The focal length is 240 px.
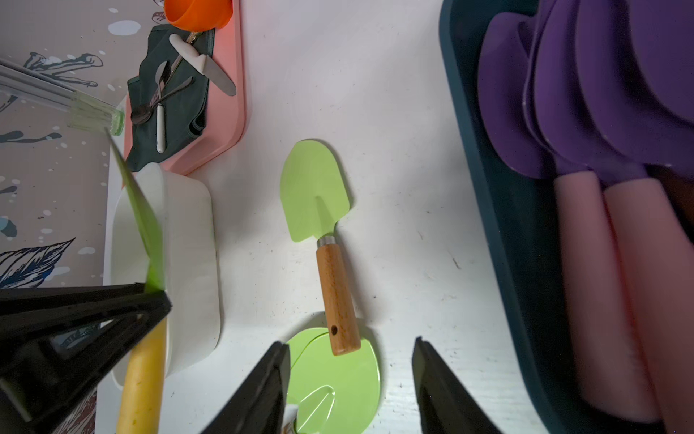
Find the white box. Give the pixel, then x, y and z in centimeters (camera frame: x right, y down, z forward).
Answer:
[188, 225], at (-18.9, 1.2, 28.9)

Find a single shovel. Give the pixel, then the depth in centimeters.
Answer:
[319,195], 24.0 centimeters

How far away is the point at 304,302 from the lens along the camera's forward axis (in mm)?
241

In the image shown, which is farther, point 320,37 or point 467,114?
point 320,37

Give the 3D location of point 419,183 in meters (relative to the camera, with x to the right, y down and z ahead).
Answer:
(0.058, -0.023, 0.194)

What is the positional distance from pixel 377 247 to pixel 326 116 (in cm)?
13.8

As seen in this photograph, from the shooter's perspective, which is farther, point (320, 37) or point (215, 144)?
point (215, 144)

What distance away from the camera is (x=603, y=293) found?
0.109 m

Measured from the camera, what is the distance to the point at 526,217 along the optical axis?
0.506 ft

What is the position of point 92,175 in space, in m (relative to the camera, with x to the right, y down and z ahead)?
(-0.629, -0.089, 0.599)

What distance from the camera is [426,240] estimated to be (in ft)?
0.614

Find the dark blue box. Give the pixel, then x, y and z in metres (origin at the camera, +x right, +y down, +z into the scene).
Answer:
(499, 225), at (0.067, 0.004, 0.107)

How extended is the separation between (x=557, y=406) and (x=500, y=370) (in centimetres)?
6.3

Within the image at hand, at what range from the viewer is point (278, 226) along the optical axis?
0.889 feet

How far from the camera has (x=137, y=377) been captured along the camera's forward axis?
0.494ft

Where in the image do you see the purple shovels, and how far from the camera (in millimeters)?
[563, 112], 120 millimeters

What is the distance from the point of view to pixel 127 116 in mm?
524

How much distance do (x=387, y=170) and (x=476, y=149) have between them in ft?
0.328

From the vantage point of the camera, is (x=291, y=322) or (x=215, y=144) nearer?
(x=291, y=322)

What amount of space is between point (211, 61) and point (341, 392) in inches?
17.26

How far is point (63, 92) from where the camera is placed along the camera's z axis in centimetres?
56.8
